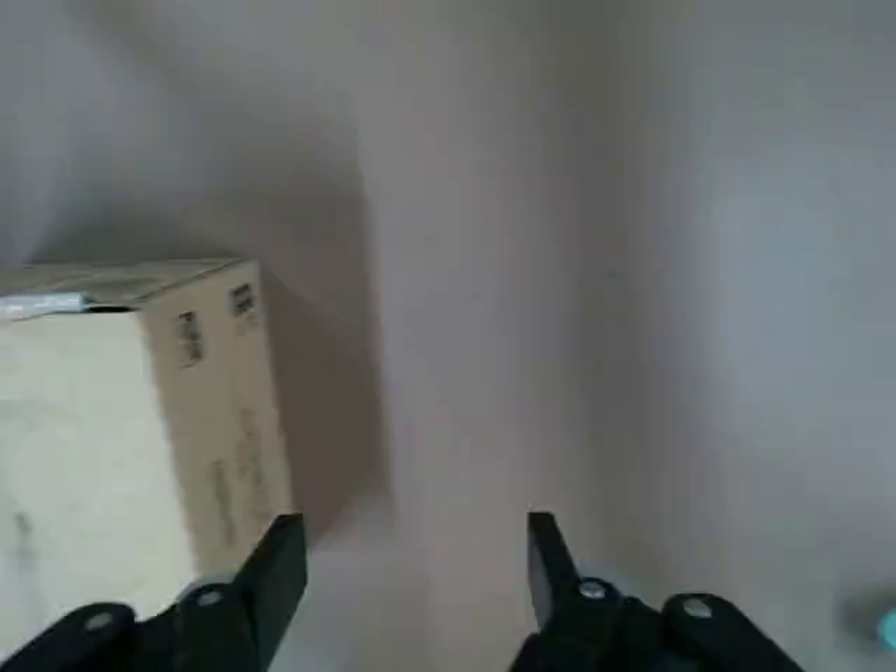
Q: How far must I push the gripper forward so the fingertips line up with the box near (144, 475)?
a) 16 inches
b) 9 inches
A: b)
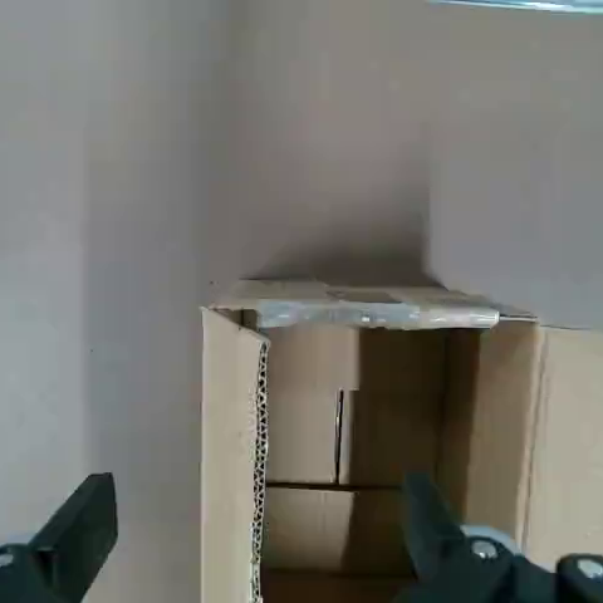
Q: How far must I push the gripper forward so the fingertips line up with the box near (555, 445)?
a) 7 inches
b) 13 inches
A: a)
